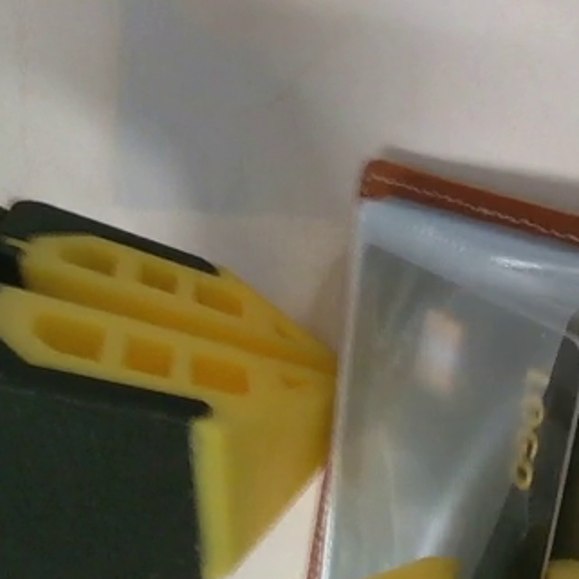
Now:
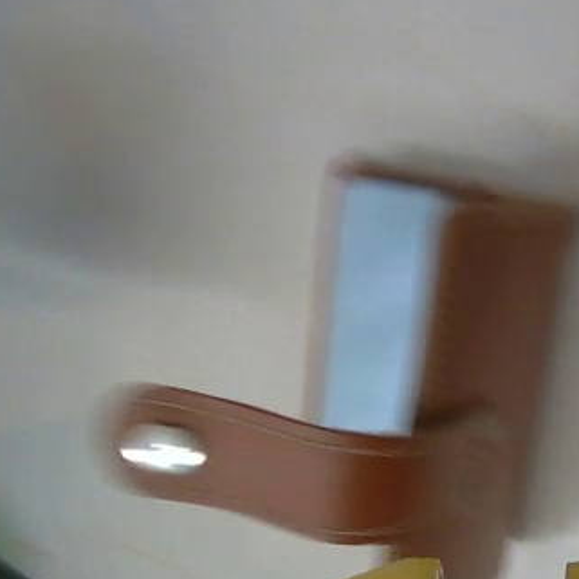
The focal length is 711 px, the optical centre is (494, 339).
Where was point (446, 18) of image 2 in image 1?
out of view
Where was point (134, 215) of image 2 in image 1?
[202, 126]
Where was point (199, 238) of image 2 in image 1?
[279, 182]
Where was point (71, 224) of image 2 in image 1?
[133, 127]
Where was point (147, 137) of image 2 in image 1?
out of view
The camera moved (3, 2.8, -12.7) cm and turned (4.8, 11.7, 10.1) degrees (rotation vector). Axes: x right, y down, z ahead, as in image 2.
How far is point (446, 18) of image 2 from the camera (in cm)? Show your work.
Match in image 1: out of view, so can't triangulate
Depth by eye: about 20.6 cm
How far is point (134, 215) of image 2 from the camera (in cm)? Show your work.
Match in image 1: (202, 126)
Lens distortion: small
With the camera's turn undone = (202, 126) rotated by (-4.8, -11.7, -10.1) degrees = (-10, 241)
Parallax in x = -10 - 134 = -144 px
Pixels from centre = -10 - 494 = -504 px
Depth = (focal length * move right - pixels from centre * move ahead) / parallax = (711 * 3 - (-504) * (-12.7)) / (-144) = (2133 - 6400.8) / (-144) = -4267.8 / (-144) = 29.6 cm
